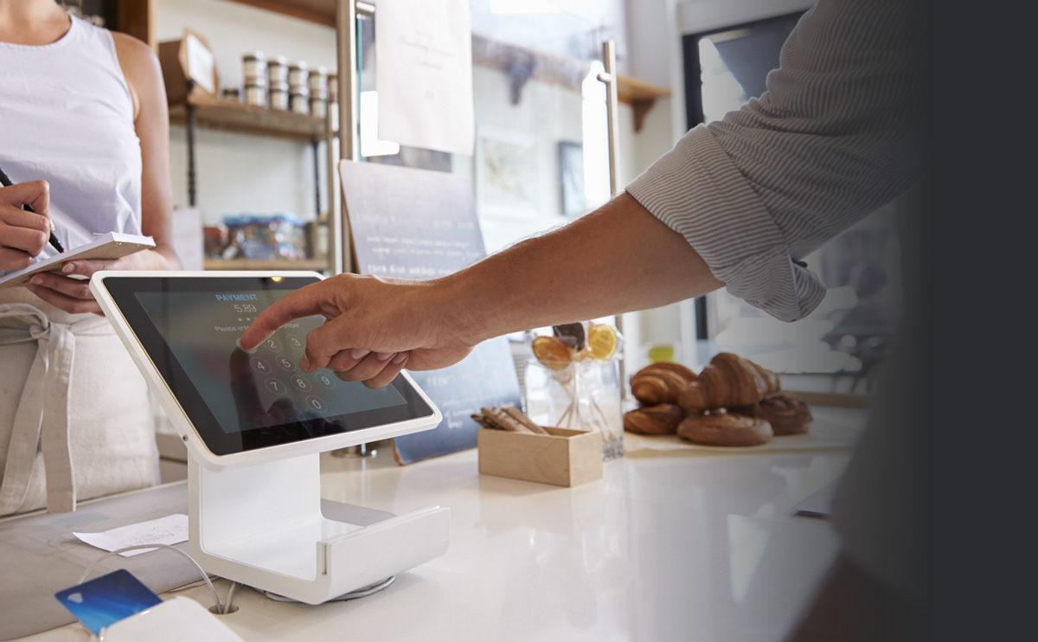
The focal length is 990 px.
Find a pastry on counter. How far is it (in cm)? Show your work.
Pixel: (727, 384)
Endpoints: (678, 396), (778, 375)
Apparent size = sqrt((778 - 678)**2 + (396 - 375)**2) = 102 px
True size ~ 14.6 cm
Depth = focal length * true size / apparent size = 990 * 14.6 / 102 = 141.7 cm
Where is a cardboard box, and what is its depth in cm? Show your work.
Pixel: (541, 455)
Endpoints: (479, 452), (601, 459)
Apparent size = sqrt((601 - 479)**2 + (459 - 452)**2) = 122 px
True size ~ 14.8 cm
Depth = focal length * true size / apparent size = 990 * 14.8 / 122 = 120.1 cm
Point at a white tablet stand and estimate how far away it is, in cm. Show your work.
Pixel: (284, 492)
Endpoints: (90, 290), (386, 583)
Apparent size = sqrt((386 - 90)**2 + (583 - 290)**2) = 416 px
True size ~ 37.1 cm
Depth = focal length * true size / apparent size = 990 * 37.1 / 416 = 88.3 cm
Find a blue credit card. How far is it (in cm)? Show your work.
Pixel: (107, 600)
Endpoints: (63, 606), (156, 595)
Apparent size = sqrt((156 - 63)**2 + (606 - 595)**2) = 94 px
True size ~ 7.1 cm
Depth = focal length * true size / apparent size = 990 * 7.1 / 94 = 74.8 cm
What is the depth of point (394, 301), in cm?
91.9
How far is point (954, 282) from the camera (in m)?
0.42
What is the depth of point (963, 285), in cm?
42.1
